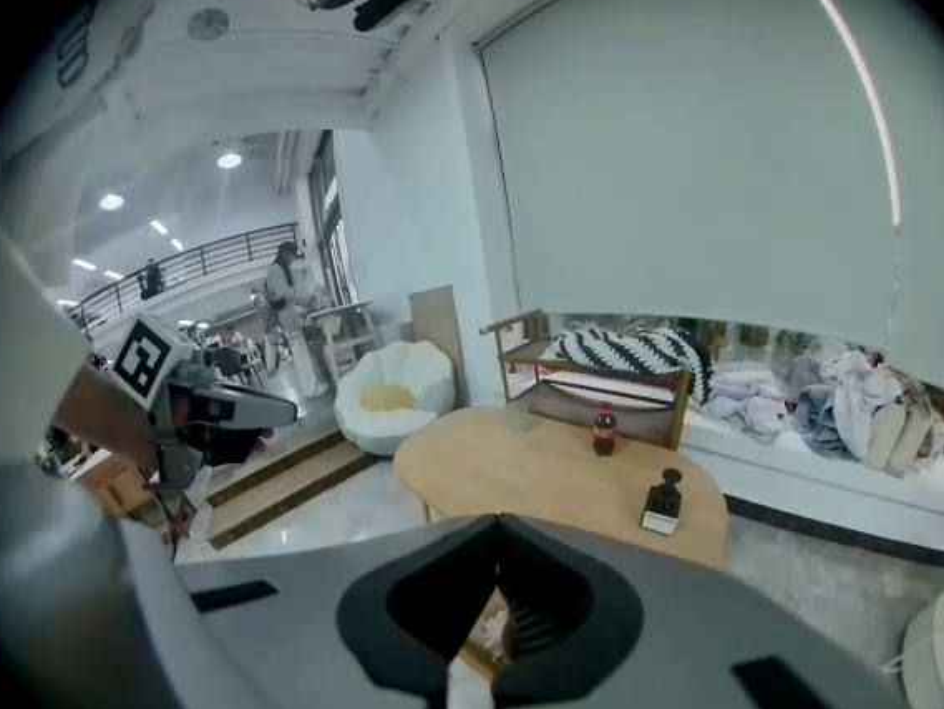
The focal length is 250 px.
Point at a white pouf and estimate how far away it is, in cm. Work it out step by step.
Location: (418, 367)
Opposite edges: (342, 432), (444, 354)
Size in pixels = sqrt((444 - 342)^2 + (432 - 354)^2) = 128 px
True size ≈ 86.4 cm
Distance = focal length * true size / size in pixels = 250 * 86.4 / 128 = 168.8 cm
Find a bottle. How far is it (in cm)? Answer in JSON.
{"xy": [603, 424], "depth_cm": 64.6}
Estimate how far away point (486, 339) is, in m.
1.485
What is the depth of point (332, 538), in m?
1.005
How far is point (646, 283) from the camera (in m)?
0.933
